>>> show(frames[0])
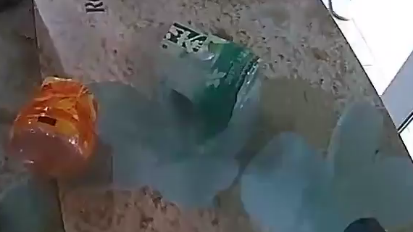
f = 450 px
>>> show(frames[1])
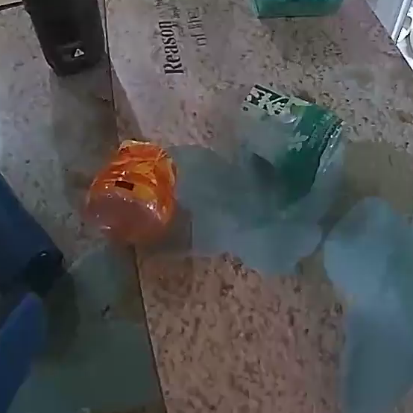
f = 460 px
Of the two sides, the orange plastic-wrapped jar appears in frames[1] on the left.
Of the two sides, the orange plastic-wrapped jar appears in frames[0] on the left.
